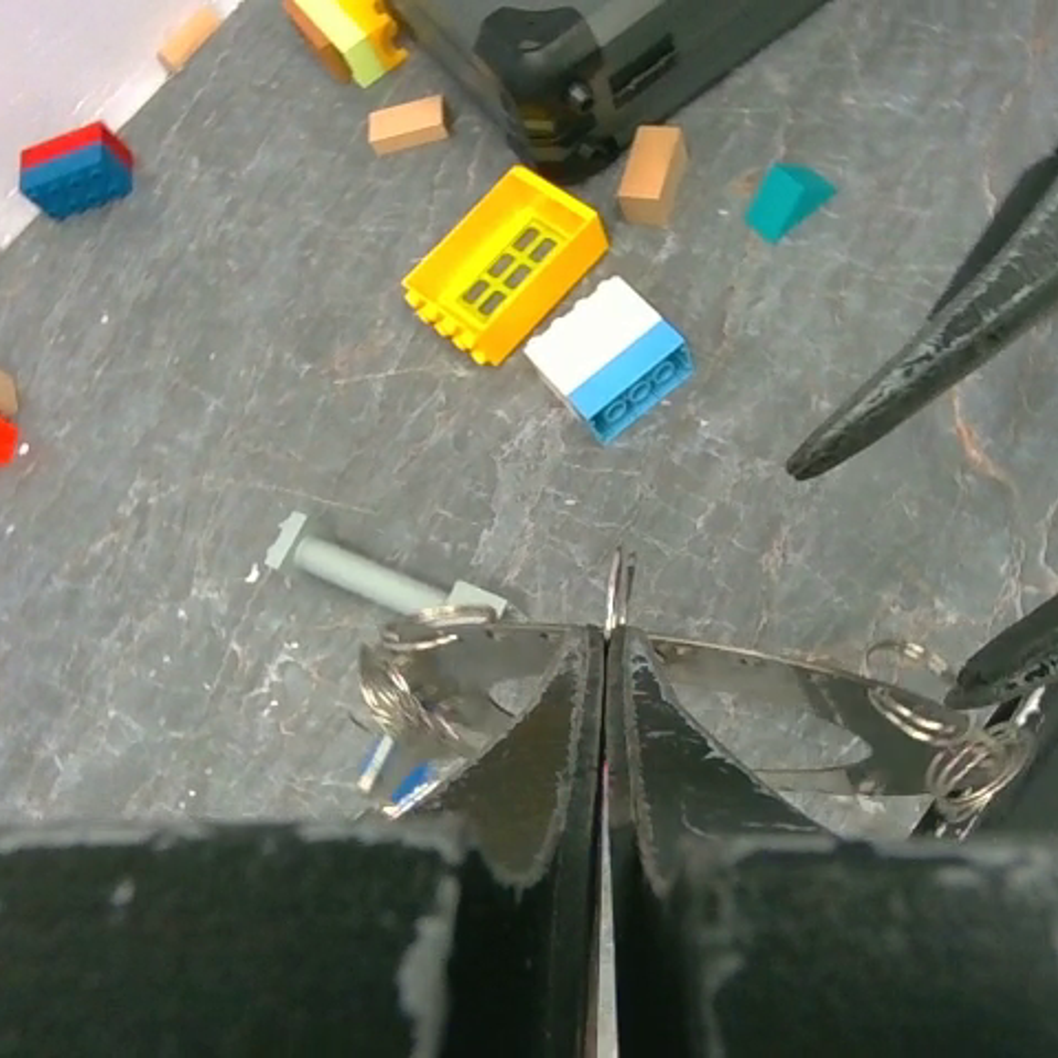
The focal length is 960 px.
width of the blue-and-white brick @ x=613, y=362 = 0.064 m.
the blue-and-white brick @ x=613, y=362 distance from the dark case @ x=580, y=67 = 0.154 m.
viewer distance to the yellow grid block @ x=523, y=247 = 0.540 m.
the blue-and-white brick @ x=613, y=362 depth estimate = 0.482 m.
